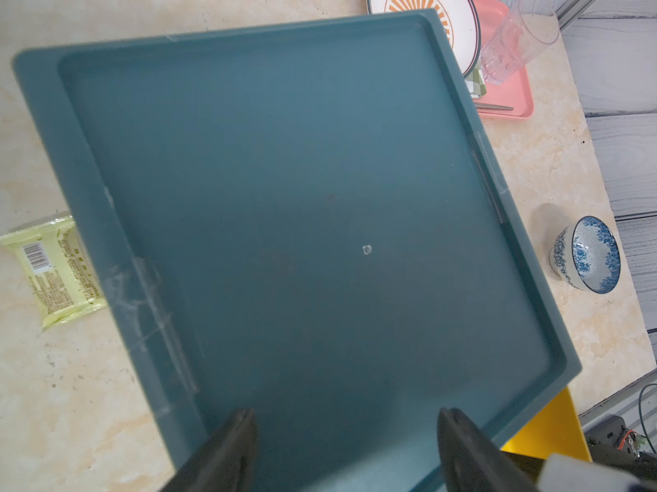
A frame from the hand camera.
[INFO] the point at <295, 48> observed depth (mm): 128
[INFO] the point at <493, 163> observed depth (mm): 147
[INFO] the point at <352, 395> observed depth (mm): 106
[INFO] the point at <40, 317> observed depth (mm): 257
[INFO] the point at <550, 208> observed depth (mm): 483
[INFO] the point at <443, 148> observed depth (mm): 143
